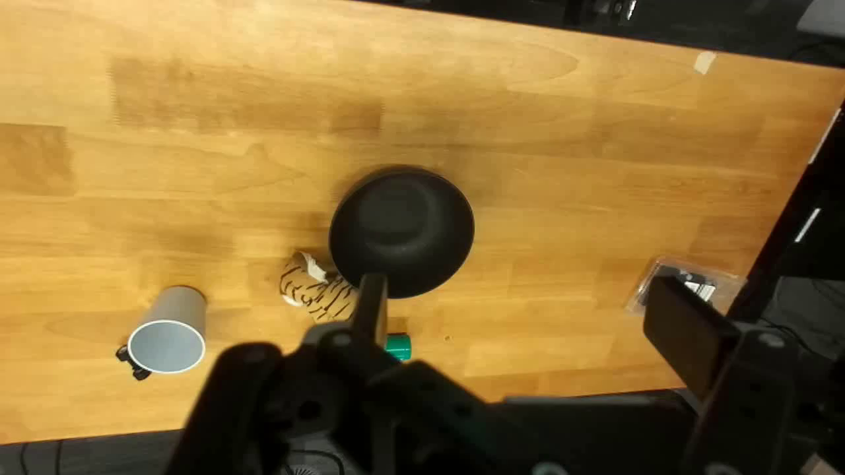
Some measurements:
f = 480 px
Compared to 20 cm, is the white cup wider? no
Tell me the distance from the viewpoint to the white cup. 60.1 cm
